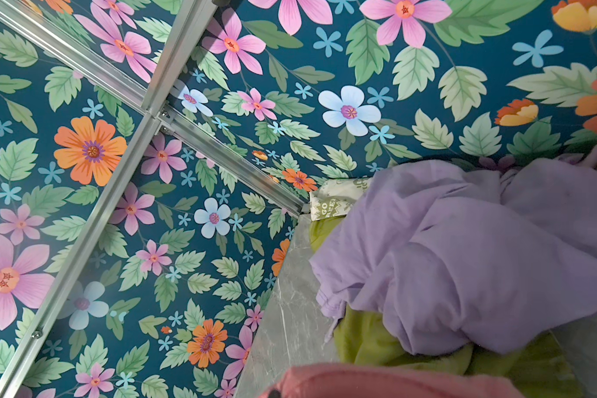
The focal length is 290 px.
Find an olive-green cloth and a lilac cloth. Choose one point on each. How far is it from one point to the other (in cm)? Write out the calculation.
Olive-green cloth: at (536, 368), depth ≈ 26.6 cm
Lilac cloth: at (481, 262), depth ≈ 25.2 cm
Gap in the image plane ≈ 10.9 cm
Depth gap = 26.6 − 25.2 = 1.4 cm
Straight-line distance = √(gap in the image plane² + depth gap²) = √(10.9² + 1.4²) = 11.0 cm
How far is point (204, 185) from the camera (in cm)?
68.7
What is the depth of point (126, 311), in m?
0.607
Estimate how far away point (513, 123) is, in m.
0.299
